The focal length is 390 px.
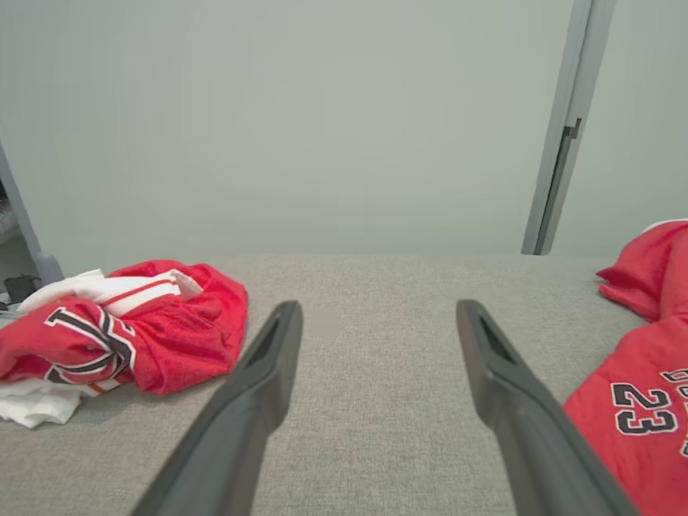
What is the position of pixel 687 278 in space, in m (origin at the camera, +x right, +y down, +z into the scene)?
(0.290, 0.017, 0.297)

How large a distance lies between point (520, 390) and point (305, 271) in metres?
0.366

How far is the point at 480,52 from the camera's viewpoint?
0.606m

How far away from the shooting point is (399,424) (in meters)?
0.237

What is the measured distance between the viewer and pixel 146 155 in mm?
702

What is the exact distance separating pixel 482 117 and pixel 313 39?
0.994ft

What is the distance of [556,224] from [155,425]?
742mm

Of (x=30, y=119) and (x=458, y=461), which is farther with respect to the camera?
(x=30, y=119)

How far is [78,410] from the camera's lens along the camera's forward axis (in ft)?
0.881

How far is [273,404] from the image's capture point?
81mm

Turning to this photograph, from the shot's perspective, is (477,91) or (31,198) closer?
(477,91)

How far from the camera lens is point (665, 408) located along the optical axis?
0.206 metres

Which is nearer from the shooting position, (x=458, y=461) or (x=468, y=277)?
(x=458, y=461)

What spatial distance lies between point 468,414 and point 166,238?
0.688 meters

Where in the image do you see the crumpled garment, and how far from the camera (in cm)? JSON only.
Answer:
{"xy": [119, 329], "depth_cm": 25.0}

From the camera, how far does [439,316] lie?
0.334 m

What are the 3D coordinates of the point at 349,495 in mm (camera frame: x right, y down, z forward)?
(3, 124, 203)

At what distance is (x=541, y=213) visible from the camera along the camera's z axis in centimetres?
72.7
